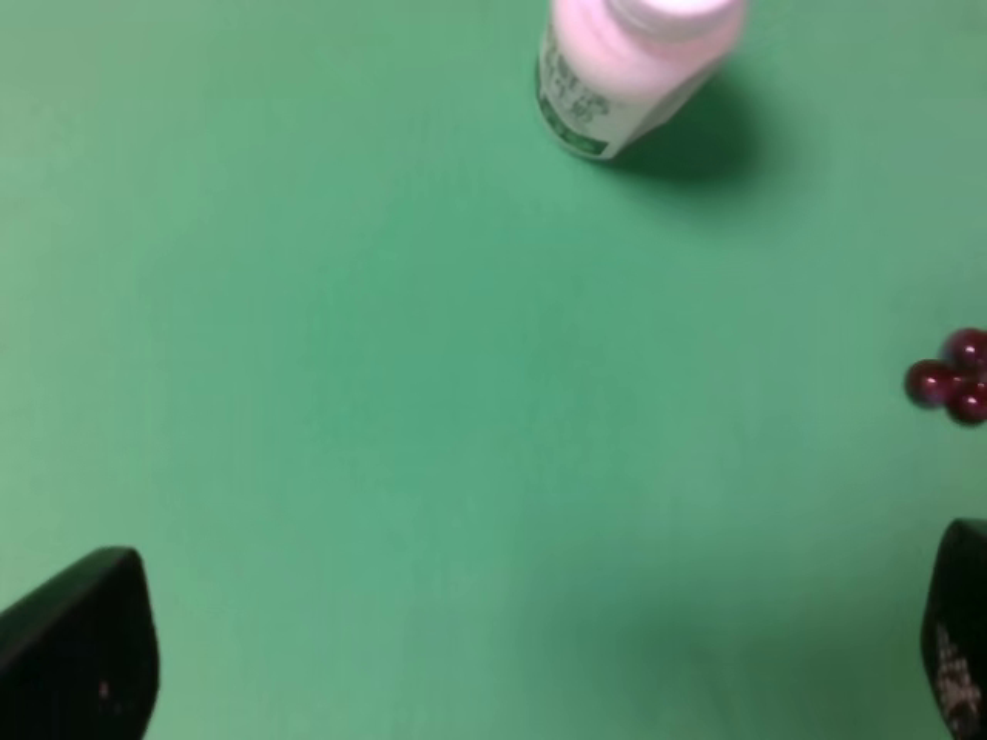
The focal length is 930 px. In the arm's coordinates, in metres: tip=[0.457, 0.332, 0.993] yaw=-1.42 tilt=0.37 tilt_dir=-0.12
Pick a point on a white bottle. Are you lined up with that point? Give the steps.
White bottle: at (622, 62)
Spot straight below the gripper: (445, 421)
Error right in the image ≈ 0.047 m
Error up in the image ≈ 0.110 m
Image right, in the arm's axes = (cos(yaw), sin(yaw)) = (cos(-1.42), sin(-1.42)) = (0.150, -0.989)
Image up, in the arm's axes = (-sin(yaw), cos(yaw)) = (0.989, 0.150)
Move = error right × image right + error up × image up = 0.047 × (0.150, -0.989) + 0.110 × (0.989, 0.150) = (0.116, -0.030) m
Goal = tip + move = (0.457, 0.332) + (0.116, -0.030) = (0.573, 0.302) m
Distance to move = √(0.116² + (-0.030)²) = 0.120 m
Lined up (within 0.02 m)? 0.120 ≥ 0.02, so no
